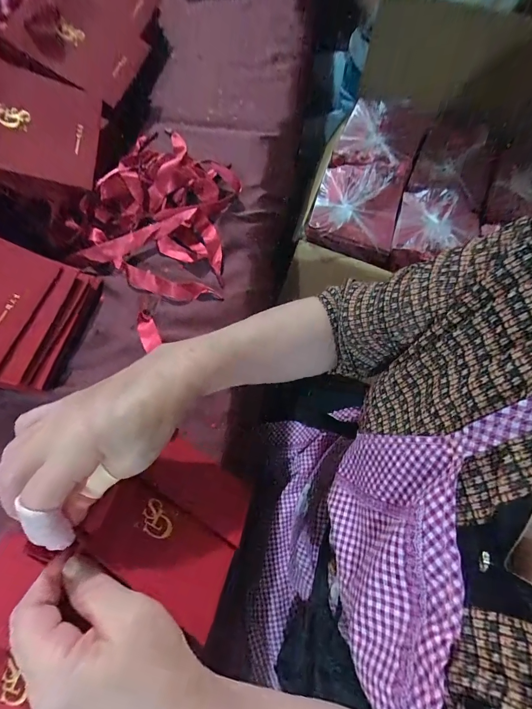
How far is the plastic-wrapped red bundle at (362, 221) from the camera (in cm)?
59.0
